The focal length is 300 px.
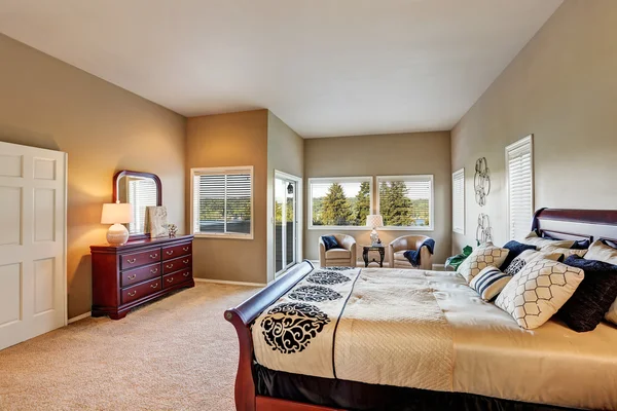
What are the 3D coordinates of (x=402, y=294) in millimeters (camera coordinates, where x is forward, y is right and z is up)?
(2273, 717, -678)

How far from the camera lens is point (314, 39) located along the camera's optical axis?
117 inches

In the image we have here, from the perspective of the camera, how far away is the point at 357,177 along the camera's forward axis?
691 centimetres

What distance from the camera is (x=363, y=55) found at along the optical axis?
331 cm

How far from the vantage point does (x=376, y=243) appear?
19.5ft

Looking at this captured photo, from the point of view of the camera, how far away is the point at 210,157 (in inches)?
212

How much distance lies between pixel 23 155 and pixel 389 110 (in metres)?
4.91

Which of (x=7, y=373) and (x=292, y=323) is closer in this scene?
(x=292, y=323)

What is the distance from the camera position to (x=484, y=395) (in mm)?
1498

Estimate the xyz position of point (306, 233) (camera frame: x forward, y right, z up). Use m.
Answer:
(7.18, -0.04, -0.68)

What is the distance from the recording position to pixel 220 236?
5.32 meters

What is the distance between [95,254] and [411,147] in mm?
6066

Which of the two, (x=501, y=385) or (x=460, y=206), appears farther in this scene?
(x=460, y=206)

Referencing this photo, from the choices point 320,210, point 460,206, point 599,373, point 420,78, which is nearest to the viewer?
point 599,373

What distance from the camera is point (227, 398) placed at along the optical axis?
2088 mm

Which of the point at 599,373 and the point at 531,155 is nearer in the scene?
the point at 599,373

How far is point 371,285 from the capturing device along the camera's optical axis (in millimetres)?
2549

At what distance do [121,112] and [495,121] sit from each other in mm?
5111

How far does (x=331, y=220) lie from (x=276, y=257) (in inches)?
76.0

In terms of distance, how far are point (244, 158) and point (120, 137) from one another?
1825 mm

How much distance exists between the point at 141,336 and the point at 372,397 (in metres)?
2.54

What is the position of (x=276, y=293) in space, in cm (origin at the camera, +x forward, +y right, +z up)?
(228, -25, -67)

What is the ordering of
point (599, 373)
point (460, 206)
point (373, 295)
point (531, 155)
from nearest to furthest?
point (599, 373), point (373, 295), point (531, 155), point (460, 206)
